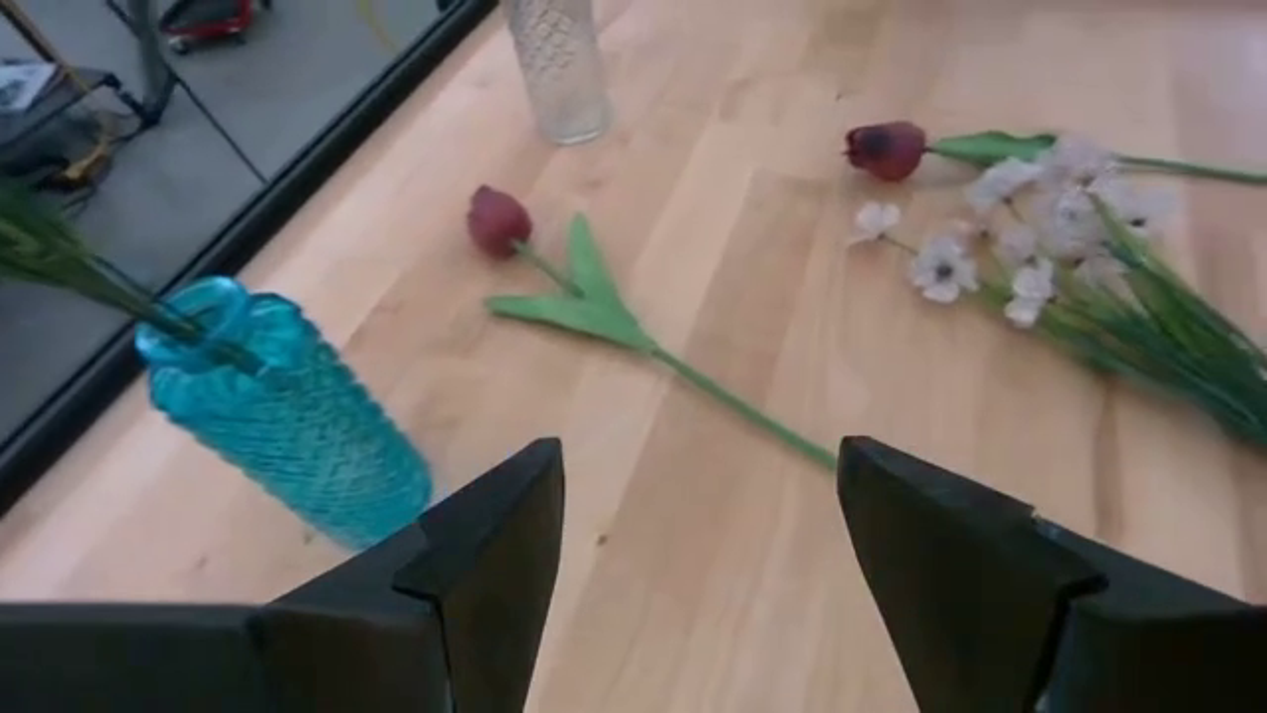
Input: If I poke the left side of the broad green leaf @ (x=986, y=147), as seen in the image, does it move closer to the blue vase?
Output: no
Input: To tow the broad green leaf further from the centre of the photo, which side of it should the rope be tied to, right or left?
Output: right
